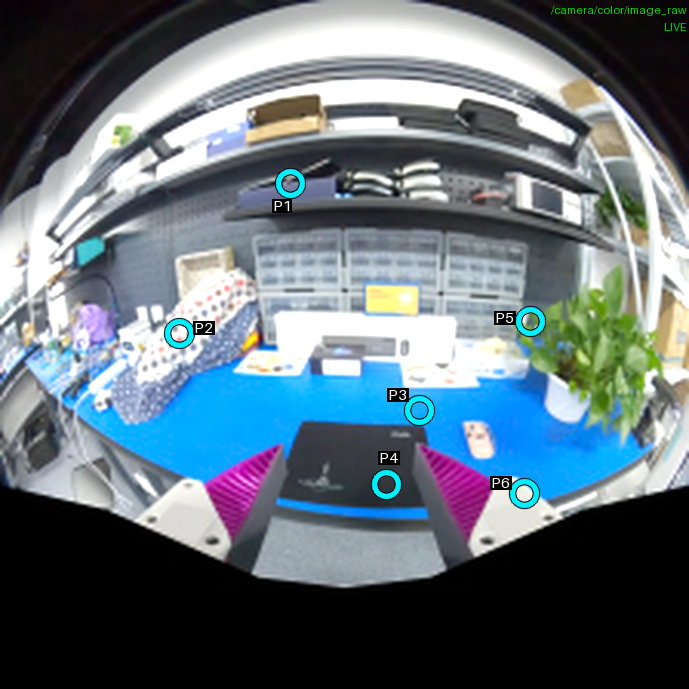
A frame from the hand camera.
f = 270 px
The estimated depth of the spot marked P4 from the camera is 399 mm.
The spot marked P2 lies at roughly 703 mm from the camera.
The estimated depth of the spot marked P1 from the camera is 638 mm.
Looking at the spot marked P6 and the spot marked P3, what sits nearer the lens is the spot marked P6.
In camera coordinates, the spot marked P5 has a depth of 888 mm.
